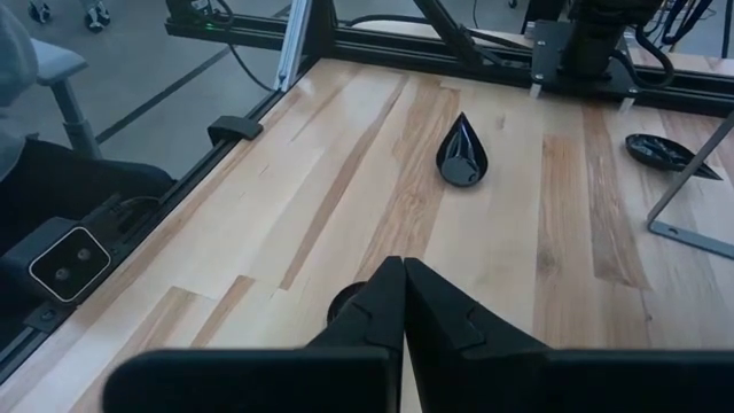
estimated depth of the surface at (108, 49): 2559 mm.
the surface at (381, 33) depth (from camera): 571 mm.
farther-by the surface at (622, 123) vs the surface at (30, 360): 188 mm.
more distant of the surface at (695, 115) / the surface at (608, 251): The surface at (695, 115).
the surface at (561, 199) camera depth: 352 mm.
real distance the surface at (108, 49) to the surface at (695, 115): 3194 mm.
